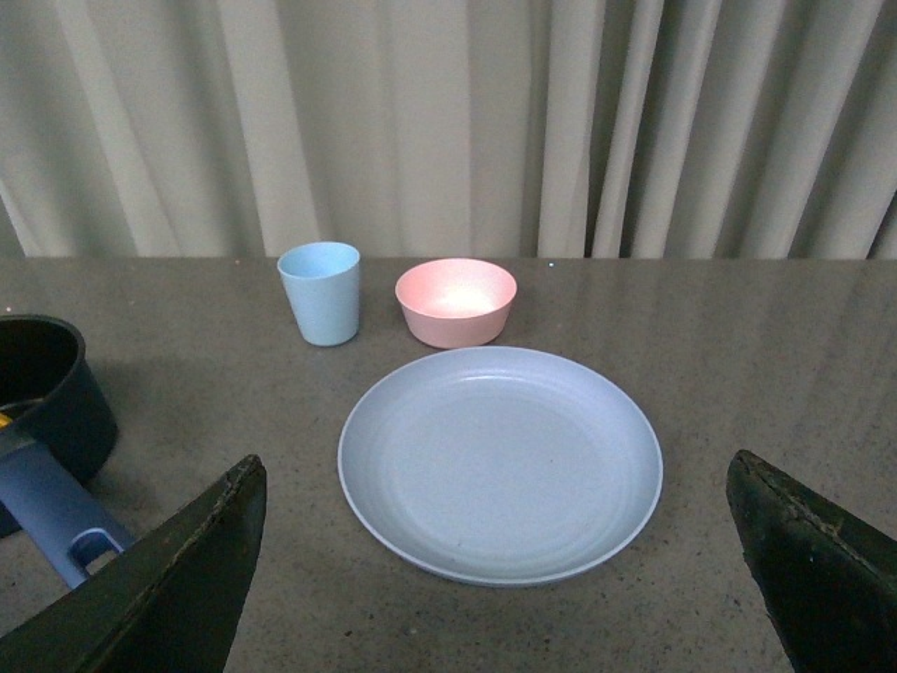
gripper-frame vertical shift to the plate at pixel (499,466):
21.1 cm down
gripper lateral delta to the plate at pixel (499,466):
2.8 cm to the right
